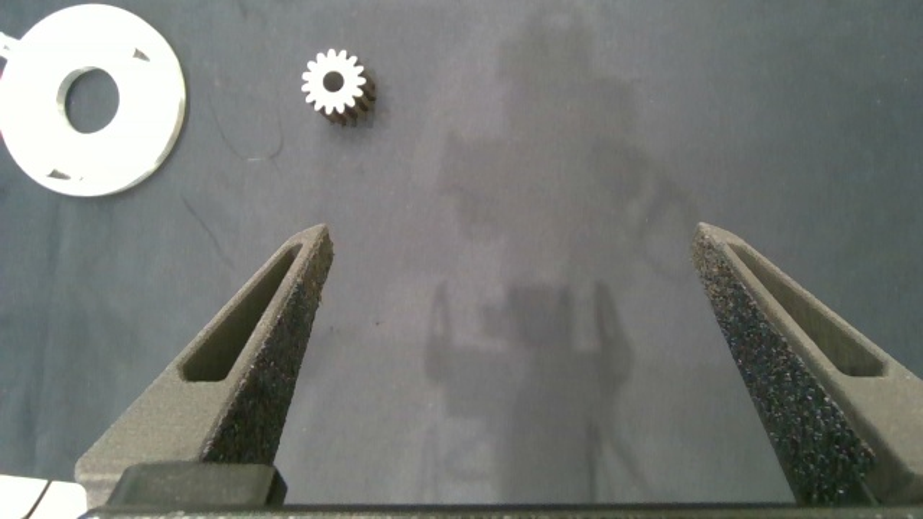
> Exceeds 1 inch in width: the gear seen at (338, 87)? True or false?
true
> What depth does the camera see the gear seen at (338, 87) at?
around 30.7 centimeters
